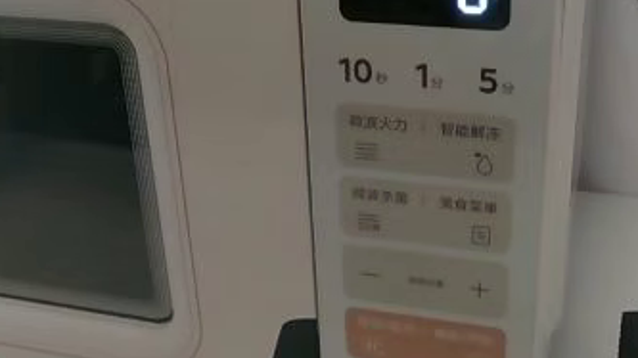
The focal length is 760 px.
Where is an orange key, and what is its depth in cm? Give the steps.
Position in the image: (426, 351)
Edge pixels: (345, 330), (504, 355)
Size in the image = sqrt((504 - 345)^2 + (355 - 330)^2) = 161 px
Actual size: about 5.8 cm
Distance from the camera = focal length * actual size / size in the image = 760 * 5.8 / 161 = 27.4 cm
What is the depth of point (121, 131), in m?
0.272
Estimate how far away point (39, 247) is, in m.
0.304
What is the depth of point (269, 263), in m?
0.273
